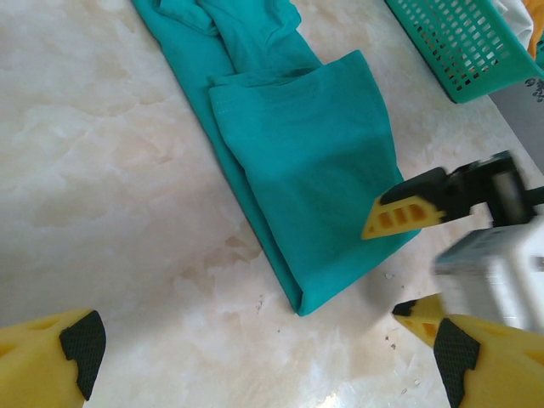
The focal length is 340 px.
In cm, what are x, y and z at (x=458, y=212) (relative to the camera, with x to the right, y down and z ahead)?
(10.5, 0.3, 18.1)

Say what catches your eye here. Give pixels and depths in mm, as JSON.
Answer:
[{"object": "teal shirt", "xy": [306, 178], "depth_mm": 253}]

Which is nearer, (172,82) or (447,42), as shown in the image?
(172,82)

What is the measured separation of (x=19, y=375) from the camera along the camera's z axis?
6.5cm

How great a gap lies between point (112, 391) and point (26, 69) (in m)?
0.186

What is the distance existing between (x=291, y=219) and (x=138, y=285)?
106 mm

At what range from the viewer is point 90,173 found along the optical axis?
0.624ft

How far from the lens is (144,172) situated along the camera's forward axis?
20.7 centimetres

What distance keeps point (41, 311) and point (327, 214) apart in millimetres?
183

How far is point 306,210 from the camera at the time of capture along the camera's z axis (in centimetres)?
24.1

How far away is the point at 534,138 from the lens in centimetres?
62.2

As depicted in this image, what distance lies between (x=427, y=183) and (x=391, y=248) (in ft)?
0.292

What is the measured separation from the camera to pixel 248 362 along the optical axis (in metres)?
0.193

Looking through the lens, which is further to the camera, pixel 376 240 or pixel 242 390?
pixel 376 240

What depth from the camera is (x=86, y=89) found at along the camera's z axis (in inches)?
8.24

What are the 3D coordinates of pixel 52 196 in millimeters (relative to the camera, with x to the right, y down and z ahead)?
(-113, -5, 176)

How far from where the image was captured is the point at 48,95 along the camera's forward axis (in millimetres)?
196

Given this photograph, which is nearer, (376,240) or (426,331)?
(426,331)
